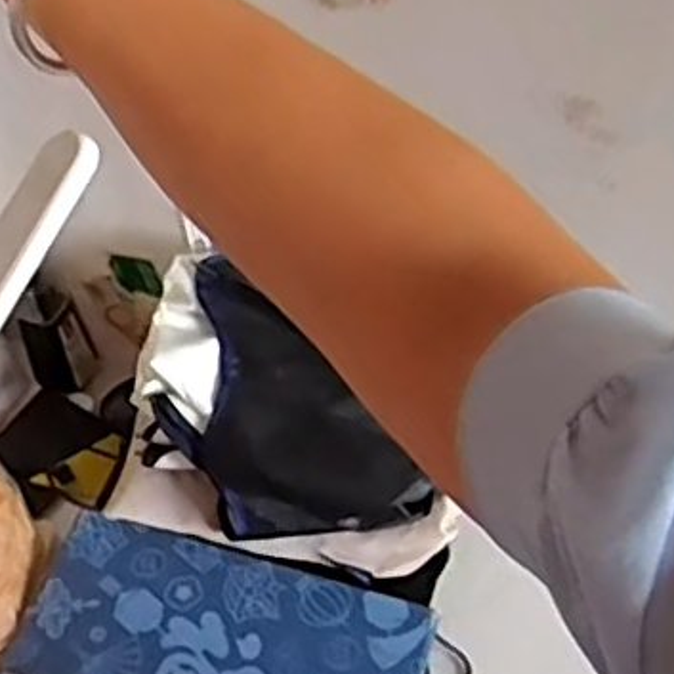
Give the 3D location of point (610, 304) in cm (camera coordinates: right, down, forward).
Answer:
(7.6, -0.9, 30.0)

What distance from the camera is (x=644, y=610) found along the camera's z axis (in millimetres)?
255

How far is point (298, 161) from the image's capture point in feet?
1.10

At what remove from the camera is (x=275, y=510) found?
2.258 ft

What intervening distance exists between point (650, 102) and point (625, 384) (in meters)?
0.30

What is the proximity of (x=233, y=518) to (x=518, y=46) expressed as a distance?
0.34 metres

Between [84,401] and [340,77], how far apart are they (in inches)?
22.98

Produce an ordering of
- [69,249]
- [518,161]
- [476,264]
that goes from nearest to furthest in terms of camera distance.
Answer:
[476,264] → [518,161] → [69,249]

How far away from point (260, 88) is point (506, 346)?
113 millimetres

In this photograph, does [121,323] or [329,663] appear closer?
[329,663]

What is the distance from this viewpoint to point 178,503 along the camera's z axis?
0.72 metres

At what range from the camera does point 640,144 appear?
1.821 feet

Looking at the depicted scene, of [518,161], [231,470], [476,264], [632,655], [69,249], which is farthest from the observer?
[69,249]

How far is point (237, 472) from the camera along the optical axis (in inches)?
26.88

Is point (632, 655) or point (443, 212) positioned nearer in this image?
point (632, 655)

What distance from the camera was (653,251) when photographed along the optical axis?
0.60 meters

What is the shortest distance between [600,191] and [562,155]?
31mm

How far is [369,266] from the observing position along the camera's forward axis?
13.09 inches

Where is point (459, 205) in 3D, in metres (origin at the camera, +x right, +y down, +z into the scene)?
(0.037, -0.039, 0.324)

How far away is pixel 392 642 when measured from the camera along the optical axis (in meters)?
0.70

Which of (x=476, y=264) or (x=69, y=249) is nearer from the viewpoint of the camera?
(x=476, y=264)

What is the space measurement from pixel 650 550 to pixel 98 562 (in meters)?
0.56

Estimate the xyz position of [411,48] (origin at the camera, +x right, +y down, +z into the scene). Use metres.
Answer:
(0.038, -0.148, 0.559)
